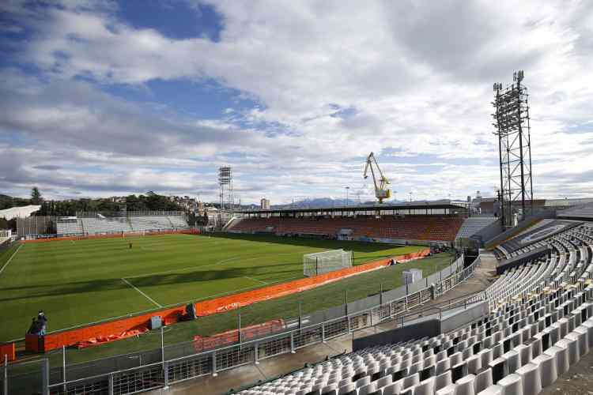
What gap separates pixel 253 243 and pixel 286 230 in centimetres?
1935

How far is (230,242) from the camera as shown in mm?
57188

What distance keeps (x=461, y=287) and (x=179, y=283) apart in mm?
21974

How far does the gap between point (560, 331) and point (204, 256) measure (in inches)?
1567

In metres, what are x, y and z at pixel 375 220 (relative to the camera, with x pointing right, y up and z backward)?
(15.64, -4.64, -63.59)

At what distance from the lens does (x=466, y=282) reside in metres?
22.9

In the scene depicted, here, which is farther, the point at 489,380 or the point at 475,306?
the point at 475,306

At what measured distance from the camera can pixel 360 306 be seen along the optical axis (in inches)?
574

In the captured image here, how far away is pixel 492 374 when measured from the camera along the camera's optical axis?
186 inches

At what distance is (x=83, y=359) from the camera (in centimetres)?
1330

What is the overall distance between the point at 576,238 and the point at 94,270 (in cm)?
4421

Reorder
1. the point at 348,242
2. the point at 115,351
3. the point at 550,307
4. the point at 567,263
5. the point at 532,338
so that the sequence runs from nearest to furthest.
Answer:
the point at 532,338
the point at 550,307
the point at 115,351
the point at 567,263
the point at 348,242

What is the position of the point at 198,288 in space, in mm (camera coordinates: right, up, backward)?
(-7802, -7238, -25359)

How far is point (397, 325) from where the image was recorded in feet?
44.3

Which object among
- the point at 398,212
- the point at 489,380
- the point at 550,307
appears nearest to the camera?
the point at 489,380

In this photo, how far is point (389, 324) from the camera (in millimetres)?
14469

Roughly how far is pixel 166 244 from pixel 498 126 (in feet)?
178

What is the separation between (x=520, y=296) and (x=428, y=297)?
6409 millimetres

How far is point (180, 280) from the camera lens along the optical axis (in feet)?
92.6

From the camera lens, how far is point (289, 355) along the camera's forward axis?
39.2ft

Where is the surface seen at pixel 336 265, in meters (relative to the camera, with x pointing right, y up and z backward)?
(3.86, -6.61, -30.91)

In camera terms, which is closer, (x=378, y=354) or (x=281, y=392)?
(x=281, y=392)

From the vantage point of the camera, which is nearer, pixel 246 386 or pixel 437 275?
pixel 246 386
